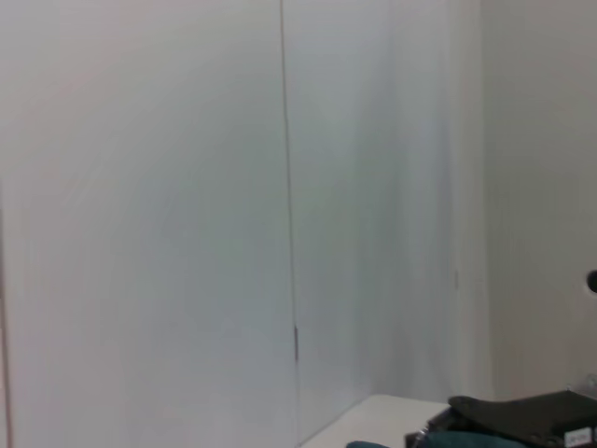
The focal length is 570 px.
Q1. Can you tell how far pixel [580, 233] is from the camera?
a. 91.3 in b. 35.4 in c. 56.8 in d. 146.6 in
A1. c

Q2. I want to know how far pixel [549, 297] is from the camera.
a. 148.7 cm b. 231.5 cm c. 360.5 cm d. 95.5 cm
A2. a

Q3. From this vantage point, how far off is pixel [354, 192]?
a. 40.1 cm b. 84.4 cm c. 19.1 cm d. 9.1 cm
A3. b

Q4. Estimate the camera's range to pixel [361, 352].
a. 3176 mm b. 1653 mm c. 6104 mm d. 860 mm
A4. d

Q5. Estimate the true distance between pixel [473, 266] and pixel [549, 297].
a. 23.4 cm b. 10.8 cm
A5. a

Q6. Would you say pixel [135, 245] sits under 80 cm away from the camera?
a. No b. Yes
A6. b

